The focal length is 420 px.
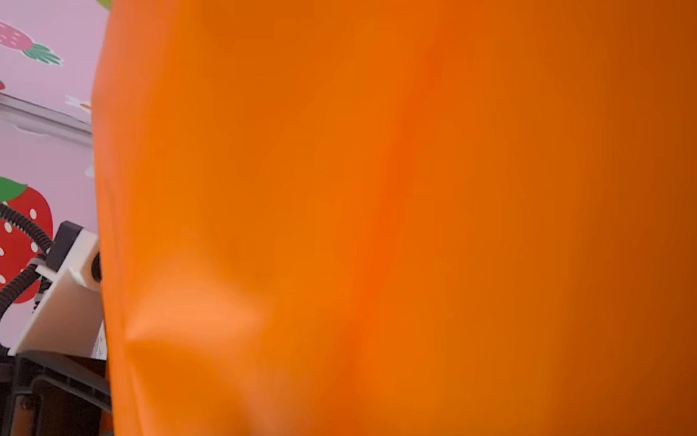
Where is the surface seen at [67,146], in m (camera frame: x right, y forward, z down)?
(-0.460, 0.617, -0.114)

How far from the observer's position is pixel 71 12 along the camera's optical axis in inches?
12.48

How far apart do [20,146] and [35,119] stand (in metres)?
0.047

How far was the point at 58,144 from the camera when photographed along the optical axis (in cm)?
61.0

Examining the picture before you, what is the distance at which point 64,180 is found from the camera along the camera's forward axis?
61.5 cm

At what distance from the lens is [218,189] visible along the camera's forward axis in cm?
6.4

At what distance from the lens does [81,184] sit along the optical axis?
0.629m

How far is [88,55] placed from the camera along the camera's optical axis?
0.391 metres

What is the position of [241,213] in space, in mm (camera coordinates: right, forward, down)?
(-17, 63, -1)

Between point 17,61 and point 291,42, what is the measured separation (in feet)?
1.816

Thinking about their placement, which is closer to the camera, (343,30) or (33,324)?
(343,30)

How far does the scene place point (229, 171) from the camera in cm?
6.3

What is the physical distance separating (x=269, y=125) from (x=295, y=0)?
1.6 cm

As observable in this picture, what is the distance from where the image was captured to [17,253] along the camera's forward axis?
571 millimetres

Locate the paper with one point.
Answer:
[465,224]

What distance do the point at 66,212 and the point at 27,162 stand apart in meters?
0.093
